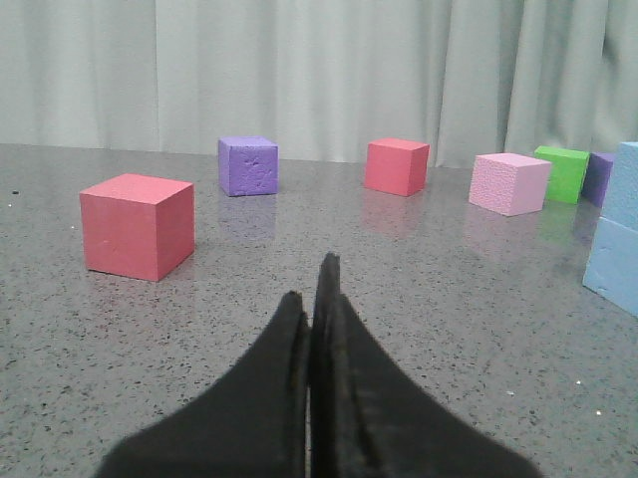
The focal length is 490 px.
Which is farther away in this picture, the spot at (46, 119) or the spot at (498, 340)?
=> The spot at (46, 119), by depth.
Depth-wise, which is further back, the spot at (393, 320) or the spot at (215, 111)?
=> The more distant is the spot at (215, 111).
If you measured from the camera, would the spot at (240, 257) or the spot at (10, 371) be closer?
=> The spot at (10, 371), I think.
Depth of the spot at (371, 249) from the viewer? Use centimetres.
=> Its depth is about 44.8cm.
